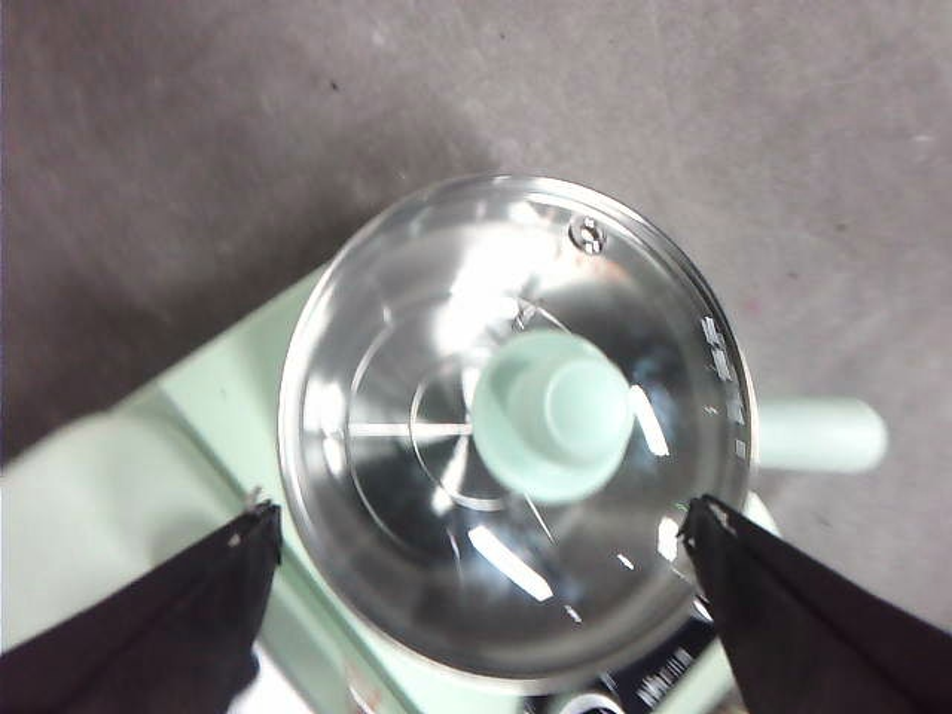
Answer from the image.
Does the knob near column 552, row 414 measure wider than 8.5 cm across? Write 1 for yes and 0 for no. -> 0
